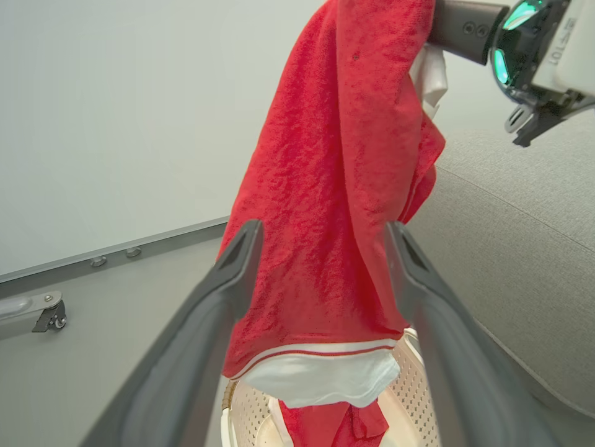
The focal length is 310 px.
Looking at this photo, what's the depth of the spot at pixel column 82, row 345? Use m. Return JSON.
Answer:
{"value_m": 0.653}
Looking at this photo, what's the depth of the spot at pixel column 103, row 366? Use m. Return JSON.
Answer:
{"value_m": 0.615}
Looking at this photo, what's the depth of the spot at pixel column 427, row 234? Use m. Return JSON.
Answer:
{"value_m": 0.572}
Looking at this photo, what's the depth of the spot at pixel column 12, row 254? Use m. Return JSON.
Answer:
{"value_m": 0.695}
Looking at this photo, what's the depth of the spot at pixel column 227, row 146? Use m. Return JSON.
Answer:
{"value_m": 0.771}
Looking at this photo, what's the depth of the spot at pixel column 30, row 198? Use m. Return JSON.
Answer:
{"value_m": 0.651}
